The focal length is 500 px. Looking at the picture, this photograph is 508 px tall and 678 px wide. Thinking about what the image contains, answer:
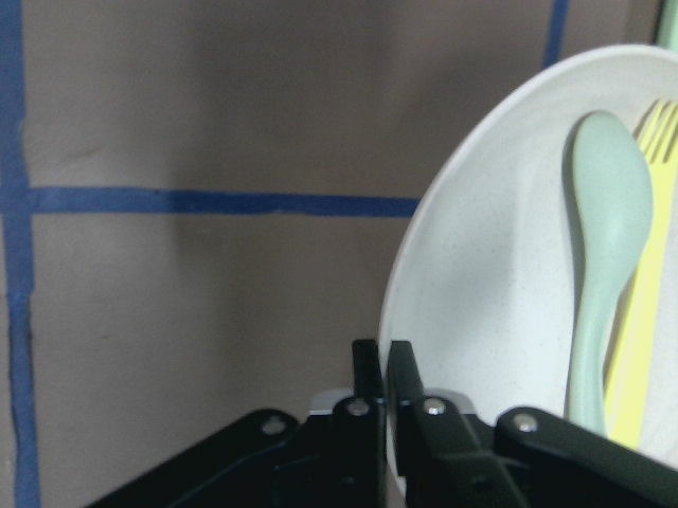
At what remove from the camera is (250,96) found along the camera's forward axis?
0.626ft

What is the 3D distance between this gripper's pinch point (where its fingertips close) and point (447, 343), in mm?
32

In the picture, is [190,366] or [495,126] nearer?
[495,126]

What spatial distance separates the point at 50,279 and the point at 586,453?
0.600 ft

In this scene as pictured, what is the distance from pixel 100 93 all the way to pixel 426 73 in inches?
4.96

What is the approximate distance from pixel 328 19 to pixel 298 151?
0.171 ft

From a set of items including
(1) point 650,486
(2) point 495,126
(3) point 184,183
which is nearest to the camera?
(1) point 650,486

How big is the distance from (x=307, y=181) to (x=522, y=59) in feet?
0.353

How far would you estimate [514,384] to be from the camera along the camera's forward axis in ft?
0.656

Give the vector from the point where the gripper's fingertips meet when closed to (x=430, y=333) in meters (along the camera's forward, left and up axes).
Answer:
(0.013, -0.017, 0.010)

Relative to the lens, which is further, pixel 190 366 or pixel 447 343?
pixel 190 366

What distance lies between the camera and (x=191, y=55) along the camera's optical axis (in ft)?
0.597

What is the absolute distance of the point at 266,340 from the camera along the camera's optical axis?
0.213 m

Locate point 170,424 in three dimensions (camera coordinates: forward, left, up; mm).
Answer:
(210, 75, -73)

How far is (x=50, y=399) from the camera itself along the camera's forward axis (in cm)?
19.4

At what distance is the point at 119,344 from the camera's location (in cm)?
19.7

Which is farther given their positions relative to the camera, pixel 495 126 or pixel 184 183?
pixel 184 183

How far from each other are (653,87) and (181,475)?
0.653ft

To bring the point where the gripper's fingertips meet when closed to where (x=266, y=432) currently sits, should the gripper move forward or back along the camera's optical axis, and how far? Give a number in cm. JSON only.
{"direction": "back", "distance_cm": 5.5}

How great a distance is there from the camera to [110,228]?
18.7cm

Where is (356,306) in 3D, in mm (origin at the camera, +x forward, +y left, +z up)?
(220, -4, -24)

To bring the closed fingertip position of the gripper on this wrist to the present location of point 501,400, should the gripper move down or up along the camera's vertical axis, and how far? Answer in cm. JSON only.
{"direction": "down", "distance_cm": 2.0}

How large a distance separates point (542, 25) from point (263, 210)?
14.5 centimetres

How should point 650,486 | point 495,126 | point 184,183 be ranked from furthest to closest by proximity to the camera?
point 184,183 > point 495,126 > point 650,486

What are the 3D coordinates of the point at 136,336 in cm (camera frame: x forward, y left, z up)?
(19.8, 8.5, -3.3)

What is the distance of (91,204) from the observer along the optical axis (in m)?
0.183

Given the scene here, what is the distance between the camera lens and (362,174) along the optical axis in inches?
8.21
